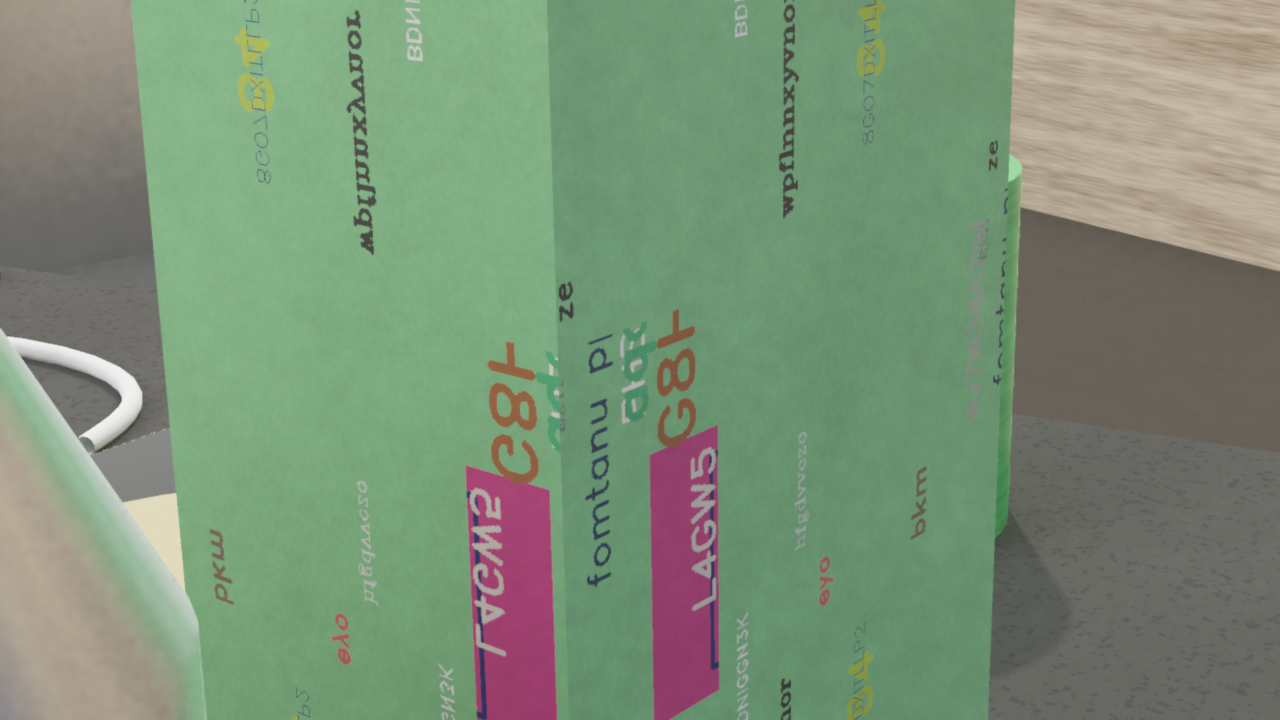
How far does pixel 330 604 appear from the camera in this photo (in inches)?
9.72

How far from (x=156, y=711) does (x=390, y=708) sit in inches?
4.02

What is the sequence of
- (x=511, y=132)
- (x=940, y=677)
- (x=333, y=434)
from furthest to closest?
1. (x=940, y=677)
2. (x=333, y=434)
3. (x=511, y=132)

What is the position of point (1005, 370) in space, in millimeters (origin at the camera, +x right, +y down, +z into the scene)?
(76, 2, 431)

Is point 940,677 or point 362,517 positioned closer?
point 362,517

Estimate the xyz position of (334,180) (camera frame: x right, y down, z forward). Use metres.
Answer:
(-0.034, -0.020, 0.227)

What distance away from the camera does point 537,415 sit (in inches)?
8.51

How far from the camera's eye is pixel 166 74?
242 mm

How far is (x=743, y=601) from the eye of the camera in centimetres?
24.7

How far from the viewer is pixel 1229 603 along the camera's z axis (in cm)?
40.7

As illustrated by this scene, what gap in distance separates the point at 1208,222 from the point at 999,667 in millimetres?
2890

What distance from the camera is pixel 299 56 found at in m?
0.23

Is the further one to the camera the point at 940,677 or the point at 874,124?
the point at 940,677

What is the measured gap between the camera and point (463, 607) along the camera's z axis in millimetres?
231

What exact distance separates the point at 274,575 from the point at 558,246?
6.8 cm

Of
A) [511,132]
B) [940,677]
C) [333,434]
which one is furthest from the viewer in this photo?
[940,677]

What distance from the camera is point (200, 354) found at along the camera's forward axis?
25.1 cm

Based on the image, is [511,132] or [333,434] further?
[333,434]

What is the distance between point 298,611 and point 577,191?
0.238 ft

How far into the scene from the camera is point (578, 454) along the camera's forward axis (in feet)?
0.71

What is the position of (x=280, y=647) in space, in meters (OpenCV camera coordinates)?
(-0.044, 0.036, 0.256)

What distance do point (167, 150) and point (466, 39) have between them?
53 millimetres

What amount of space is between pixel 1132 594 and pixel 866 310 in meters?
0.18
